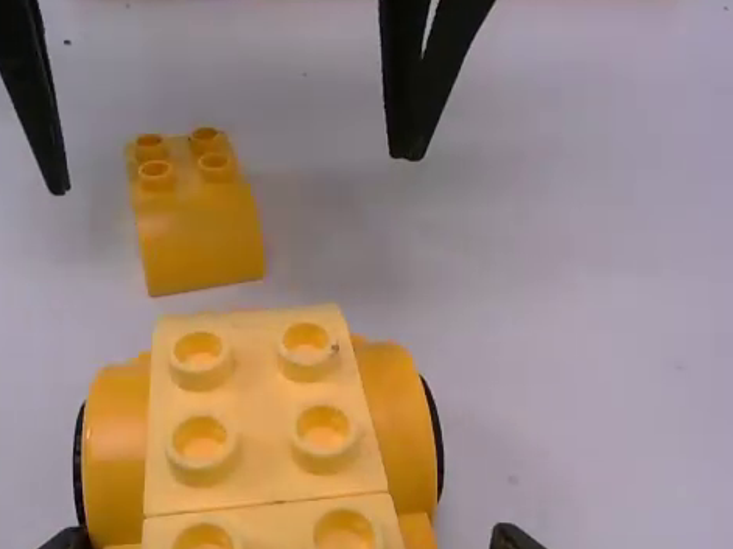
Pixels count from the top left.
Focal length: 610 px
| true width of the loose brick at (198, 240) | 31 millimetres. |
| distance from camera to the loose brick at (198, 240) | 159 millimetres. |
